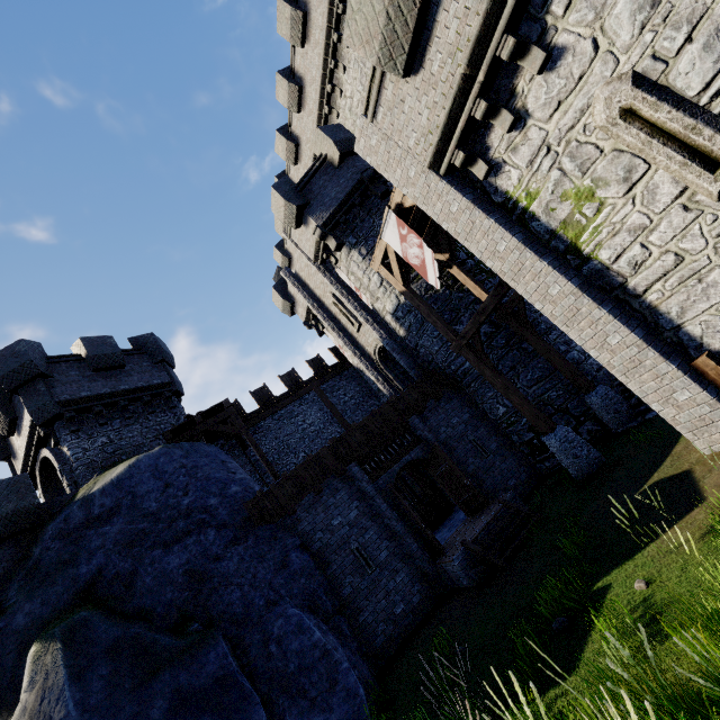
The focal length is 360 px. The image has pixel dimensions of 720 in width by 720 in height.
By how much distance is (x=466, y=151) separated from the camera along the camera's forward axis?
26.2 feet

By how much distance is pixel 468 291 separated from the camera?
14.7 metres

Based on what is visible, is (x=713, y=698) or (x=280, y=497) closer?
(x=713, y=698)

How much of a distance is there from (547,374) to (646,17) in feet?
33.6

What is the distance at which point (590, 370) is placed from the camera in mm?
13188

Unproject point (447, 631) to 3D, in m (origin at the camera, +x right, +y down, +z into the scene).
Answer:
(2.09, 6.51, 8.62)

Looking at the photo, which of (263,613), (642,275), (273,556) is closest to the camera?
(642,275)

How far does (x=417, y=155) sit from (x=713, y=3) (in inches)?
201

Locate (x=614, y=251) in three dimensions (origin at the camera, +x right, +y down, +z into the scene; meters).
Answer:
(4.90, -2.09, 6.92)

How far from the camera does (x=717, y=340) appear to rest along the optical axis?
6355 millimetres

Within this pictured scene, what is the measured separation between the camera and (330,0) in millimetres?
15641

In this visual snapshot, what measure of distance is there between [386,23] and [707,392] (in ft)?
30.6

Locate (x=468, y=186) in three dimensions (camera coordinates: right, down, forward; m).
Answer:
(2.57, -4.11, 8.51)

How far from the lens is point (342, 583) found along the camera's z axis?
1058 cm

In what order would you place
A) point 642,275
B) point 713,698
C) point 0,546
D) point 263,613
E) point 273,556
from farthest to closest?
1. point 0,546
2. point 273,556
3. point 263,613
4. point 642,275
5. point 713,698

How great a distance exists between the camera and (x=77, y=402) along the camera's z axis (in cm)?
1491

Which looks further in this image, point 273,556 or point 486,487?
point 486,487

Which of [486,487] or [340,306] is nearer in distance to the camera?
[486,487]

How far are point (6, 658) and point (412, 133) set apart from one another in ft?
50.1

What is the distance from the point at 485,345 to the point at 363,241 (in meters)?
7.25

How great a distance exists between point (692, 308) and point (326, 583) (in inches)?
423

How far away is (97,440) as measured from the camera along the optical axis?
14.7 m

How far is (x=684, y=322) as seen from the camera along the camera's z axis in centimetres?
659
